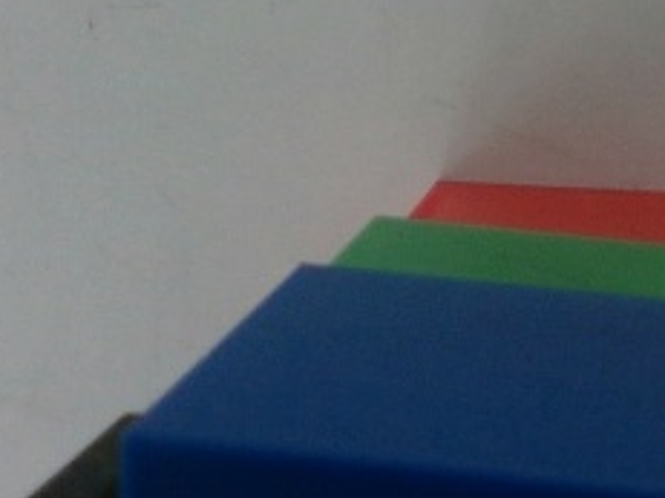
- What's the z-distance of the point at (605,182) from the camera? Give it in centimetres.
- The distance between the lens and the point at (605,182) is 21.6 centimeters.
- What distance separates the point at (375,309) from the green cube at (548,260)? Give it in centimetres.
- Between the point at (375,309) and the green cube at (548,260), the distance is 5.5 centimeters.
- I'd like to know the distance between the blue cube at (513,470) and the red cube at (585,211). Give it in centimetres.
- From the blue cube at (513,470) to the red cube at (585,211) it is 12.5 centimeters.
- How far back from the blue cube at (513,470) is the red cube at (585,211) along the optical axis? Give it in centimetres.
- Along the optical axis, the red cube at (585,211) lies beyond the blue cube at (513,470) by 12.0 centimeters.
- Is it the green cube at (548,260) or the point at (375,309) that's closer to the camera?
- Comparing the green cube at (548,260) and the point at (375,309), the smaller distance from the camera belongs to the point at (375,309).
